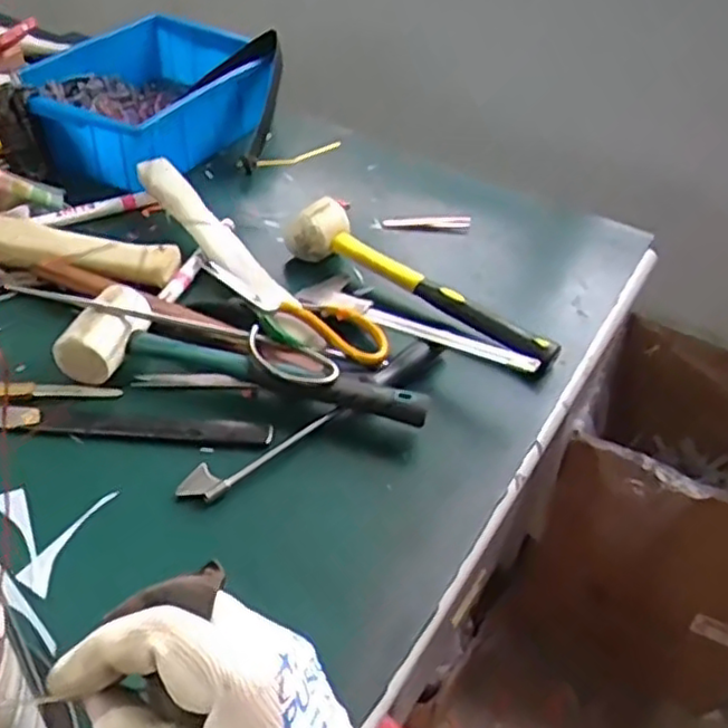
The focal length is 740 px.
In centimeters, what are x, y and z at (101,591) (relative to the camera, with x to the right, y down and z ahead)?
(-16.2, 14.0, 45.5)

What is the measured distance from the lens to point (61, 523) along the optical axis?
1.594 feet

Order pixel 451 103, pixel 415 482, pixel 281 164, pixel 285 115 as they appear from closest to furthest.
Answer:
pixel 415 482
pixel 281 164
pixel 451 103
pixel 285 115

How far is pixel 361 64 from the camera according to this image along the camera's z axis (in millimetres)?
1517

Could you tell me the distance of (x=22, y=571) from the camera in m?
0.46

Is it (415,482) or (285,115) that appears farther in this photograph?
(285,115)

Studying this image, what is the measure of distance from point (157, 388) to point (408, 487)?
21.3 cm

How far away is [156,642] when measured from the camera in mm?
244

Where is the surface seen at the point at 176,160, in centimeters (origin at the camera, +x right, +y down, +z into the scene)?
(-20.8, -22.7, 82.0)

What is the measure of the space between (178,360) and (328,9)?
1.15 m

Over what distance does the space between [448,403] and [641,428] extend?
3.264ft

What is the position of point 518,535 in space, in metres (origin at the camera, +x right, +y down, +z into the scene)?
(0.241, 0.267, 1.148)

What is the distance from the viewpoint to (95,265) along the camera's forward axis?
657mm

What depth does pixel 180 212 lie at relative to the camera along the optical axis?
0.73 meters

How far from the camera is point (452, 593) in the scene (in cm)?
47.4

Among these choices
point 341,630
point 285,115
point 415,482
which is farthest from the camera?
point 285,115

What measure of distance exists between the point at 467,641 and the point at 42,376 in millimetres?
809

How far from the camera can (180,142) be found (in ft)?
2.70

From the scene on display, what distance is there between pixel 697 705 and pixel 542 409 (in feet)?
2.95

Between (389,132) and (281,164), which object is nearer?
(281,164)

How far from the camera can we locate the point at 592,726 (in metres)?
1.26

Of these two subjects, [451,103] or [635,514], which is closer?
[635,514]

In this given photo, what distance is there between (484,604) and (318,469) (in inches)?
31.96
